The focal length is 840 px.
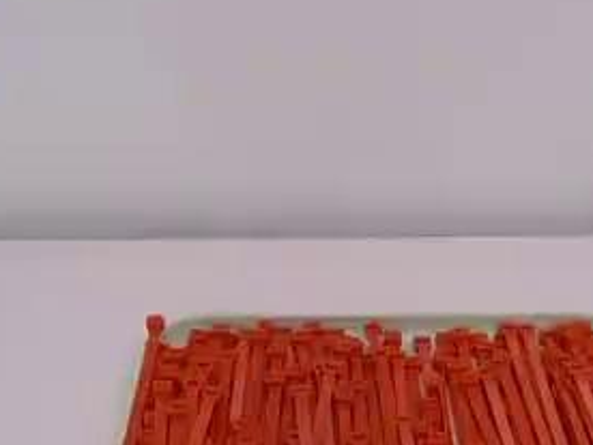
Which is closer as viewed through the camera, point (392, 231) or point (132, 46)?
point (132, 46)

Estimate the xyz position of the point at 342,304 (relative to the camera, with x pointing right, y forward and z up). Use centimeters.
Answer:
(2.7, 49.2, -4.9)

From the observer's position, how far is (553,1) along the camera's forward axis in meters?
0.533

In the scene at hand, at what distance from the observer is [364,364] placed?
1.407ft

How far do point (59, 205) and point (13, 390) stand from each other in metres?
0.191

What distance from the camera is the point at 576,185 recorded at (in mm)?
583

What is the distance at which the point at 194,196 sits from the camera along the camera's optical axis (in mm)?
582

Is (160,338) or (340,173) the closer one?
(160,338)

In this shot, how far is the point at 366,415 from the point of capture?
1.266ft

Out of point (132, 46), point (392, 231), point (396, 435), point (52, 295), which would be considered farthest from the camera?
point (392, 231)

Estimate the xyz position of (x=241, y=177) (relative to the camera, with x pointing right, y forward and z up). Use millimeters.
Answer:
(-37, 578, 29)

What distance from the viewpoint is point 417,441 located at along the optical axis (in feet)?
1.225

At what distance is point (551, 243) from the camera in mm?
559

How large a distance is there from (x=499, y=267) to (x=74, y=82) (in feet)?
0.963

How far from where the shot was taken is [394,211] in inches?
23.18

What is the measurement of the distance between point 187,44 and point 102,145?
8.9cm

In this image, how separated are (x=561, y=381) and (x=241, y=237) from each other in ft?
0.857

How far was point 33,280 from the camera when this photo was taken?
517mm

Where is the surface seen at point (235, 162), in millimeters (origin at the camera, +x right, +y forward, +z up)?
(-40, 573, 39)

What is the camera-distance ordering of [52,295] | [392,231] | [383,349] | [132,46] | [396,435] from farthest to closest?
1. [392,231]
2. [132,46]
3. [52,295]
4. [383,349]
5. [396,435]

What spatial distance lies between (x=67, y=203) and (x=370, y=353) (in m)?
0.259

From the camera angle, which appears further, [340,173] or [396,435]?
[340,173]

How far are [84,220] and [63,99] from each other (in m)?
0.084
